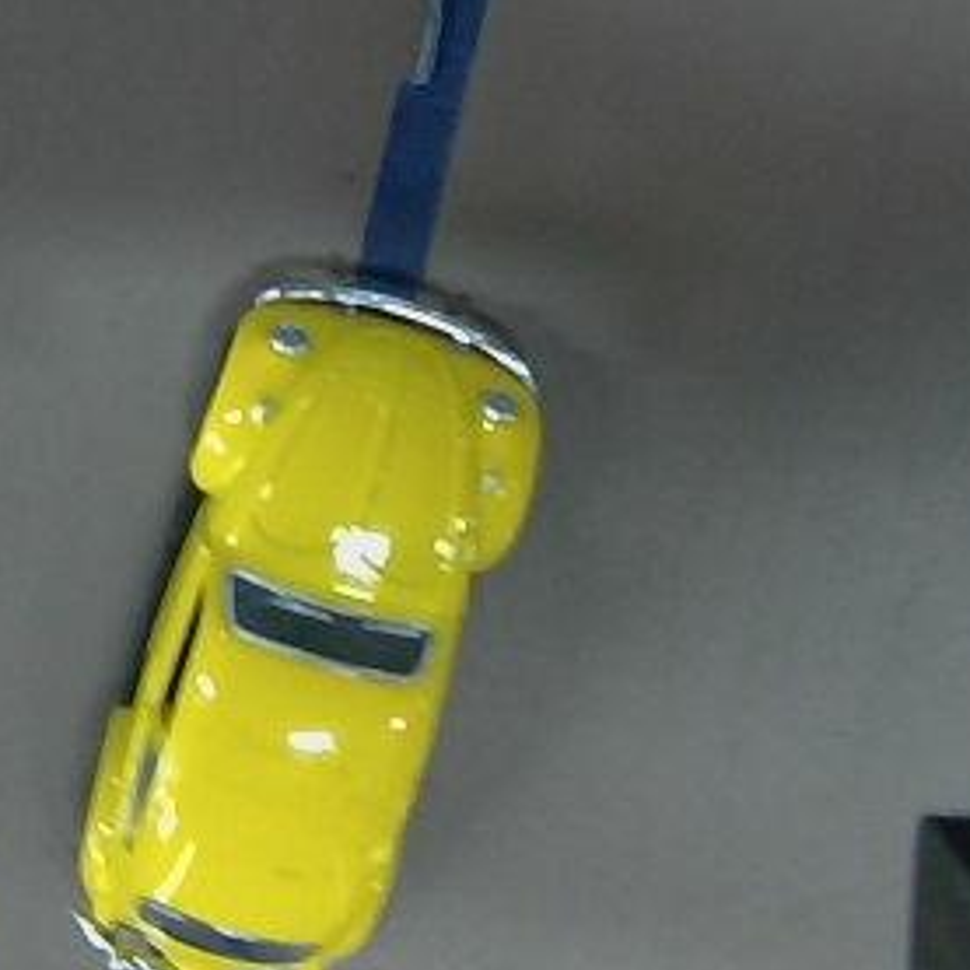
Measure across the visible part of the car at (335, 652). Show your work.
True size ≈ 4.2 cm
Edge pixels: (167, 592), (447, 692)
Size in pixels = sqrt((447 - 167)^2 + (692 - 592)^2) = 297 px
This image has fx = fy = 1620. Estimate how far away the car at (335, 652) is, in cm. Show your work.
Depth = focal length * true size / size in pixels = 1620 * 4.2 / 297 = 22.9 cm
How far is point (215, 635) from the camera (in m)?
0.222
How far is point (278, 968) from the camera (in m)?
0.236
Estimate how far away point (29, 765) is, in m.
0.263
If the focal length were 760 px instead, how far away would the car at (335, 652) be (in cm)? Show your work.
Depth = focal length * true size / size in pixels = 760 * 4.2 / 297 = 10.7 cm
